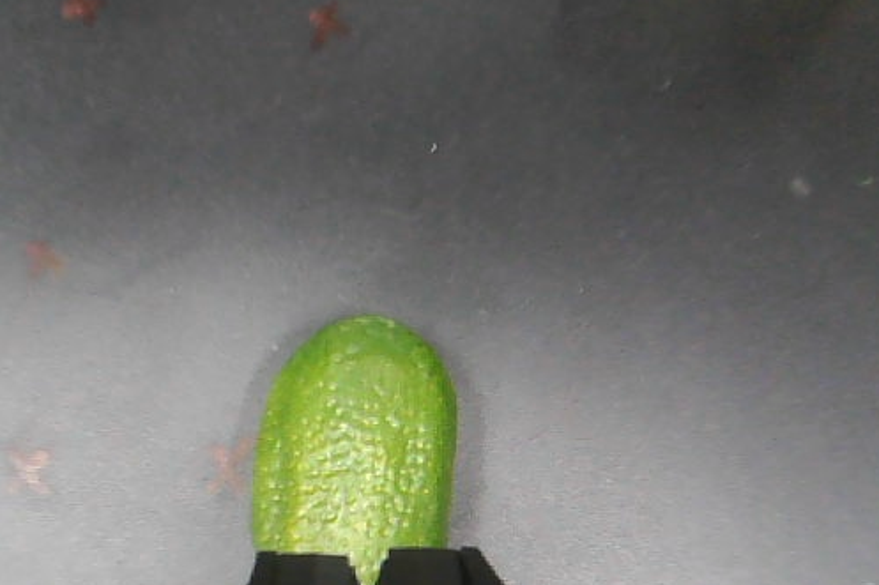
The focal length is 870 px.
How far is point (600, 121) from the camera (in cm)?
24.4
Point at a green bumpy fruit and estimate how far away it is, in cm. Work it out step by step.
Location: (356, 446)
Edges: (256, 450), (451, 469)
Size in the image = sqrt((451 - 256)^2 + (469 - 450)^2) = 196 px
Physical size: about 4.5 cm
Distance = focal length * physical size / size in the image = 870 * 4.5 / 196 = 20.0 cm
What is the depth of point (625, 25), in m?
0.249
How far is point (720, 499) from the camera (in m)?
0.230
